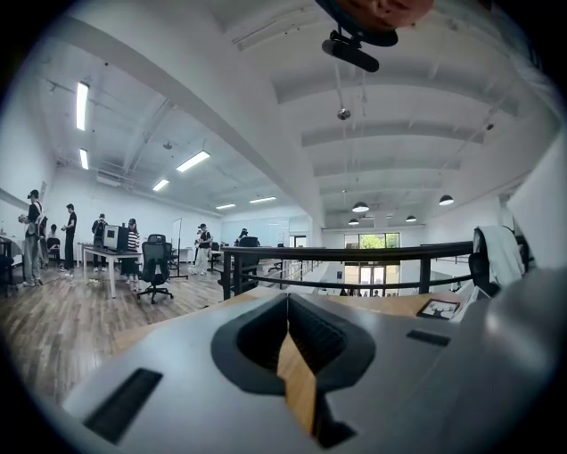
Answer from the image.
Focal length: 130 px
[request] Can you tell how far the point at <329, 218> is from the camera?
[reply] 595 centimeters
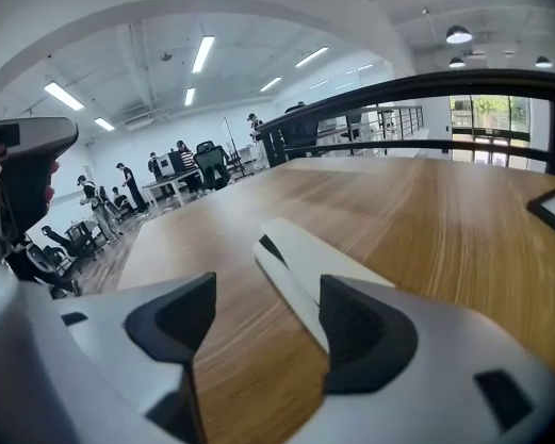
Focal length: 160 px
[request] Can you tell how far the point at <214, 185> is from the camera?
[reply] 255 centimeters
